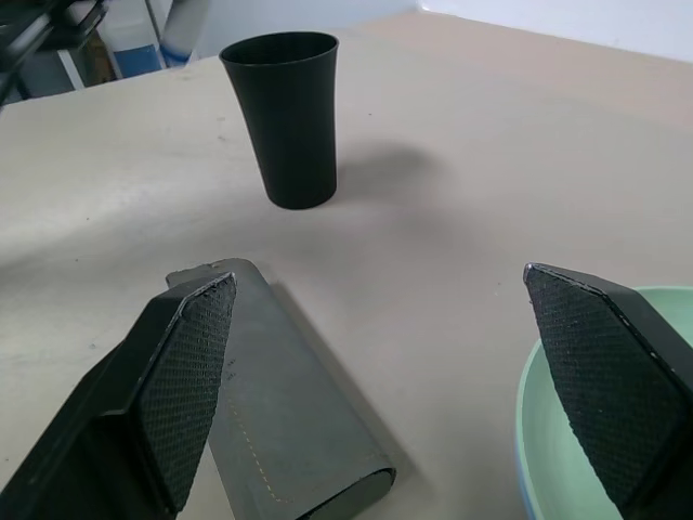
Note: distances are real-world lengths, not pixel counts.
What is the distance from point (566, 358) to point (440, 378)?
13.3 centimetres

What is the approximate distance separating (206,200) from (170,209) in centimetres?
3.0

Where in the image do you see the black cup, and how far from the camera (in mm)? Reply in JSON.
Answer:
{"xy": [289, 114], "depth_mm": 289}

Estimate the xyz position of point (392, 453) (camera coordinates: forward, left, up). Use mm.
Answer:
(186, -24, -85)

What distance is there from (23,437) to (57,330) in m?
0.070

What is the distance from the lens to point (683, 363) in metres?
0.060

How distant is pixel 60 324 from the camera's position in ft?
0.865

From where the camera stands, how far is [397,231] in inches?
12.10

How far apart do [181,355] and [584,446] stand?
75 millimetres

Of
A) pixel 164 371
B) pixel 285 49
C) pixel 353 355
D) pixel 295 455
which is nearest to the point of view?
pixel 164 371

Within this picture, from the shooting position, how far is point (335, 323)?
0.814 ft

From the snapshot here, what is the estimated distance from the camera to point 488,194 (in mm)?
331

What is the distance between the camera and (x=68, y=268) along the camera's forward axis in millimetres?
305

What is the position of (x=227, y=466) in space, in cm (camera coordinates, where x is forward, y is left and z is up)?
(16.2, 4.2, -7.9)

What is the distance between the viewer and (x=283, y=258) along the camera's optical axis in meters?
0.297

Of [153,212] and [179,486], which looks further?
[153,212]

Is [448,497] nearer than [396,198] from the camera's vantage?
Yes

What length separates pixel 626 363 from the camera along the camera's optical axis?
6.7 centimetres
